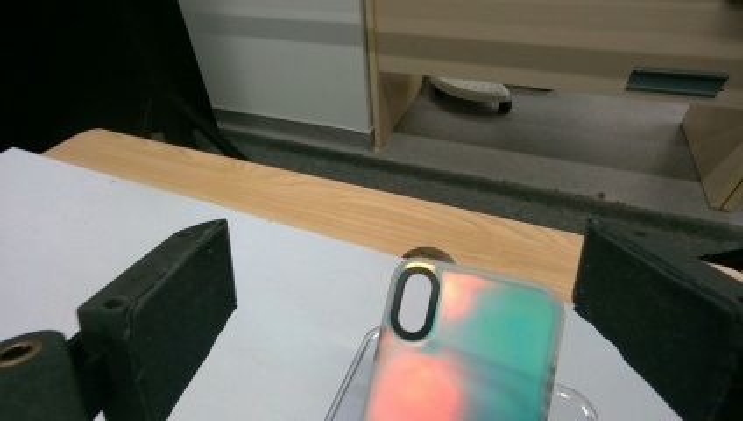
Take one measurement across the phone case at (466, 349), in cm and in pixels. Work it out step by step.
Actual span ≈ 7.0 cm
Endpoints: (383, 337), (556, 364)
Span in pixels = sqrt((556 - 383)^2 + (364 - 337)^2) = 175 px
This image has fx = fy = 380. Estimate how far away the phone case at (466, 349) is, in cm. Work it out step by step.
Depth = focal length * actual span / span in pixels = 380 * 7.0 / 175 = 15.2 cm
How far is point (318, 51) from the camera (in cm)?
136.4
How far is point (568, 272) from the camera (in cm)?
30.9
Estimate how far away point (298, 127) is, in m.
1.639
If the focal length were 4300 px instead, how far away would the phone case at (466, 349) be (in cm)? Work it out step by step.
Depth = focal length * actual span / span in pixels = 4300 * 7.0 / 175 = 172.0 cm
